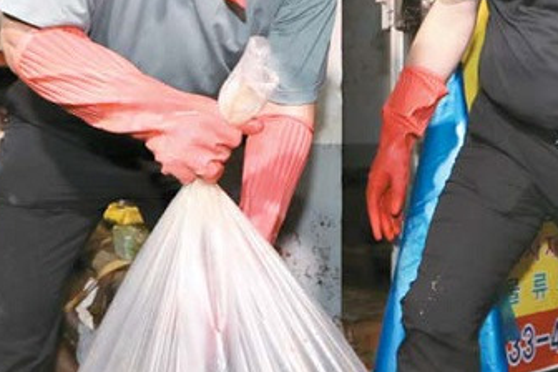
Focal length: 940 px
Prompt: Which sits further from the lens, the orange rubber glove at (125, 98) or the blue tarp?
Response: Farther: the blue tarp

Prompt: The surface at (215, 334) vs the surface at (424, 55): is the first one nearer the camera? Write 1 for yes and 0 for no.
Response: 1

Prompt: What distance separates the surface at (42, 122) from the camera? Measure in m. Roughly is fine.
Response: 1.5 metres from the camera.

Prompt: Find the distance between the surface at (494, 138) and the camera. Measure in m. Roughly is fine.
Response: It's about 1.6 metres away.

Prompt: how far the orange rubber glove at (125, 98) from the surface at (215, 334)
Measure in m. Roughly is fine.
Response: Roughly 0.3 metres.

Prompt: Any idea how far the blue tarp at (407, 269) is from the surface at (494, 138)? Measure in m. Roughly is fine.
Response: Somewhere around 0.3 metres.

